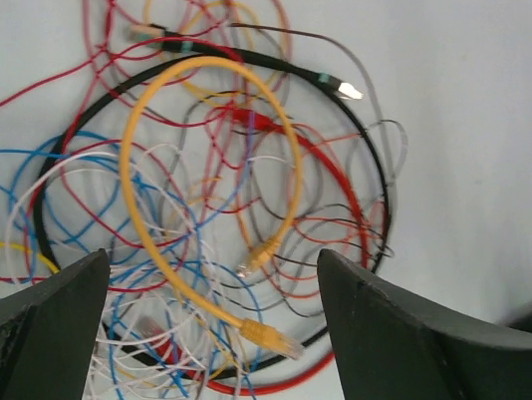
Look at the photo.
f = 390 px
Need the left-right offset of the yellow plug seen at (265, 335) wrt the fingertips. [centimetres] Return JSON. Positive means right. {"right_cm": 3.3}
How much further along its pointing direction must the tool tip go to reach the level of the yellow plug seen at (265, 335)? [centimetres] Return JSON. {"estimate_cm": 1.7}
